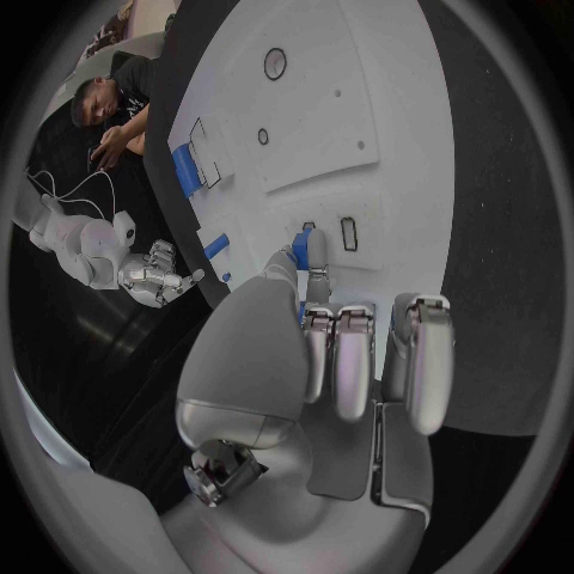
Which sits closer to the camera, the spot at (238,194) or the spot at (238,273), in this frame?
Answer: the spot at (238,194)
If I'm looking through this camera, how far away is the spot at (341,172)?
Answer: 11.1 cm
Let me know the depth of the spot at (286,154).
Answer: 12.1 cm
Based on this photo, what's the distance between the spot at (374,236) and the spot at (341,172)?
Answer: 4.7 cm
